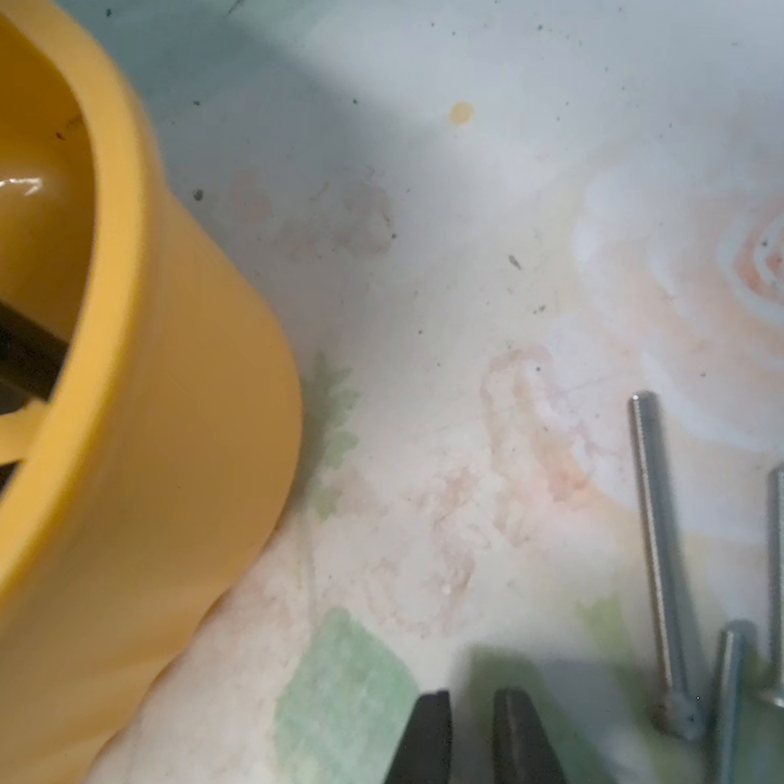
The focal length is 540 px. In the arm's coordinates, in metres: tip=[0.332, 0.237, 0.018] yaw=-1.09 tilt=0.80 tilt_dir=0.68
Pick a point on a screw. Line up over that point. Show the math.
Screw: pixel (676, 713)
Going straight down, the gripper lands at: (466, 707)
Offset right in the picture ≈ 0.038 m
Offset up in the picture ≈ 0.001 m
Picture right, in the arm's axes = (cos(yaw), sin(yaw)) = (cos(-1.09), sin(-1.09)) = (0.462, -0.887)
Picture up, in the arm's axes = (-sin(yaw), cos(yaw)) = (0.887, 0.462)
Move = offset right × picture right + offset up × picture up = 0.038 × (0.462, -0.887) + 0.001 × (0.887, 0.462) = (0.018, -0.033) m
Target = tip + move = (0.332, 0.237) + (0.018, -0.033) = (0.350, 0.204) m
Distance to move = √(0.018² + (-0.033)²) = 0.038 m
Lined up before moving (within 0.02 m)? 0.038 ≥ 0.02, so no
